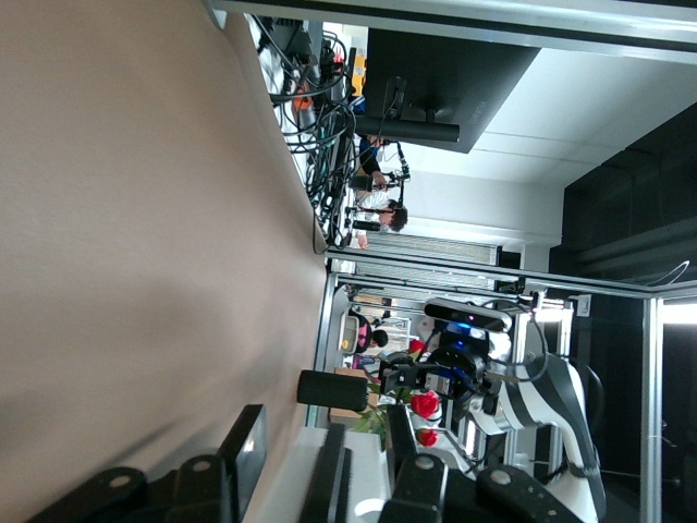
Would the surface at (98, 387) be more than 60 centimetres from the camera in this shot?
a) No b) Yes
Answer: a)
Compare the depth of the surface at (154, 371) and the surface at (104, 402). Which is farther?
a) the surface at (154, 371) b) the surface at (104, 402)
Answer: a)
What's the depth to the surface at (305, 78)?
a) 29.9 centimetres b) 7.1 centimetres c) 61.1 centimetres d) 14.6 centimetres
Answer: c)
What depth would a depth sensor at the camera report for the surface at (159, 448)?
a) 169.3 centimetres b) 16.7 centimetres c) 78.2 centimetres d) 36.1 centimetres
Answer: d)
Looking at this photo, what's the depth of the surface at (142, 255)?
a) 60.4 centimetres b) 29.1 centimetres
Answer: b)
Depth estimate for the surface at (166, 170), please.
a) 15.4 centimetres b) 30.8 centimetres
Answer: b)
Estimate the true distance between the surface at (305, 78) and the surface at (154, 371).
a) 30.2 centimetres b) 46.0 centimetres
Answer: b)
